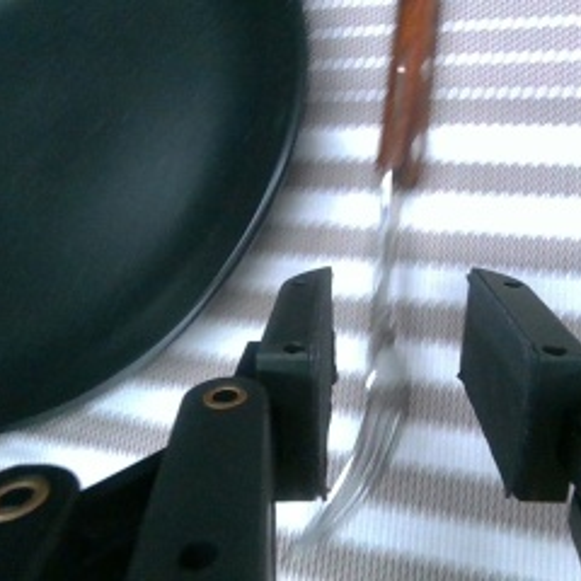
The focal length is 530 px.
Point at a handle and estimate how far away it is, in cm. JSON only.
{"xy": [410, 71], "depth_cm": 16.7}
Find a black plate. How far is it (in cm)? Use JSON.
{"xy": [64, 129], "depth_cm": 19.3}
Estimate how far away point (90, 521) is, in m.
0.062
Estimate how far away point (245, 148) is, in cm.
16.5
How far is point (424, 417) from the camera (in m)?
0.144
